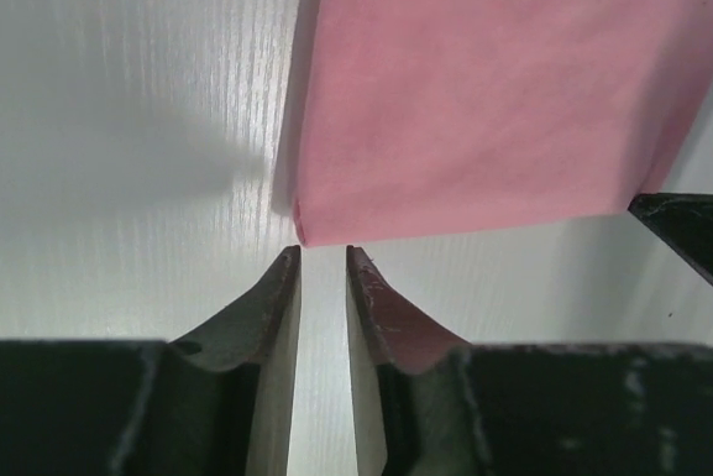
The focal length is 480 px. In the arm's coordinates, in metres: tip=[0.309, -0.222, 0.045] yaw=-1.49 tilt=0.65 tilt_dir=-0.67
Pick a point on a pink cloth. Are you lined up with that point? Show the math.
Pink cloth: pixel (517, 51)
Going straight down, the gripper lands at: (280, 217)
Gap right in the image ≈ 0.101 m
Gap up in the image ≈ 0.052 m
Image right, in the arm's axes = (cos(yaw), sin(yaw)) = (cos(-1.49), sin(-1.49)) = (0.081, -0.997)
Image up, in the arm's axes = (-sin(yaw), cos(yaw)) = (0.997, 0.081)
Move = gap right × image right + gap up × image up = 0.101 × (0.081, -0.997) + 0.052 × (0.997, 0.081) = (0.060, -0.096) m
Goal = tip + move = (0.309, -0.222) + (0.060, -0.096) = (0.369, -0.318) m
Length of the move = √(0.060² + (-0.096)²) = 0.113 m
Lined up (within 0.02 m)? 0.113 ≥ 0.02, so no
